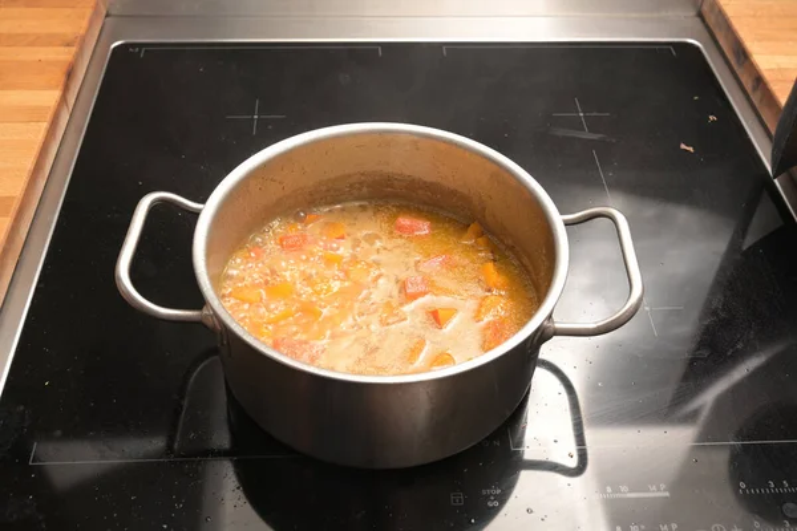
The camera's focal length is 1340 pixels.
### Estimate the distance between the camera and the vegetable piece at pixel (298, 349). Give it in cm. Digits only.
87.4

### Check the length of the vegetable piece at pixel (298, 349). Give it in cm. Digits only.
3.1

